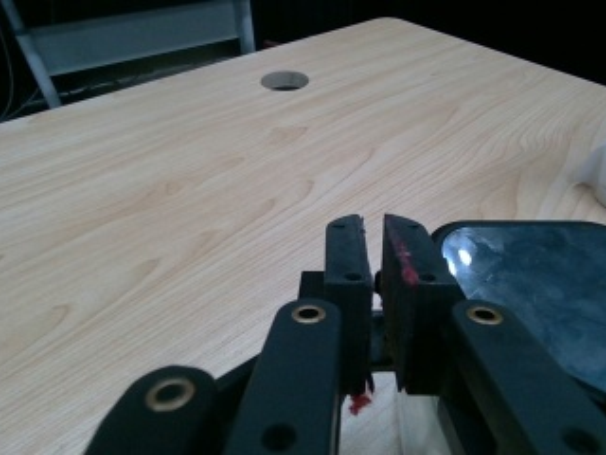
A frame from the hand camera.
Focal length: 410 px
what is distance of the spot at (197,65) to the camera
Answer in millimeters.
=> 1606 millimeters
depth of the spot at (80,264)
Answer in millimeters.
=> 245 millimeters
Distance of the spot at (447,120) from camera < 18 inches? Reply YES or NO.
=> YES
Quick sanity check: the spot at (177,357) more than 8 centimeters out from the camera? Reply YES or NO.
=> YES
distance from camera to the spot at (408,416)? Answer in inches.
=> 6.7 inches
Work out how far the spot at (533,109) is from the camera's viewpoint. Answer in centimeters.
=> 37.1 centimeters
